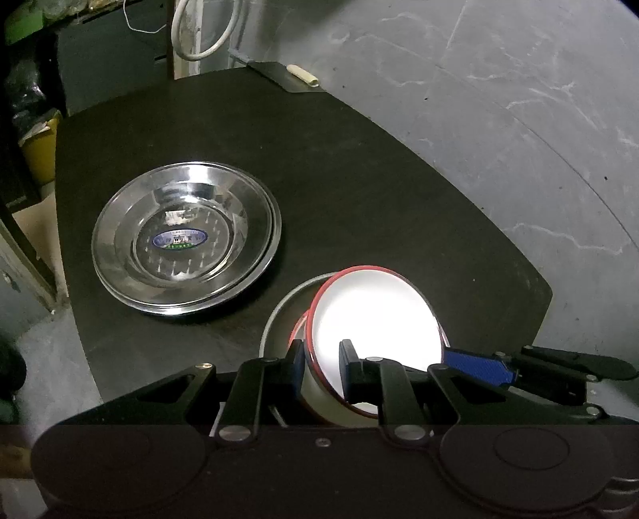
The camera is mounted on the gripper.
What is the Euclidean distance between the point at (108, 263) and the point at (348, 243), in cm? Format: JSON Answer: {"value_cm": 21.3}
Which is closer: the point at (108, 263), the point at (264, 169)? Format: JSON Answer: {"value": "point at (108, 263)"}
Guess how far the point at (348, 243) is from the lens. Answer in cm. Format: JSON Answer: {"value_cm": 28.3}
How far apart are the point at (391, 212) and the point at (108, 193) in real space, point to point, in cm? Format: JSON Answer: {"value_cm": 31.9}
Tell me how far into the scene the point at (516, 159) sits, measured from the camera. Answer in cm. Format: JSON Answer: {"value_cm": 30.2}
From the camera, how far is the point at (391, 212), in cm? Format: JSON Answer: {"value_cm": 32.3}
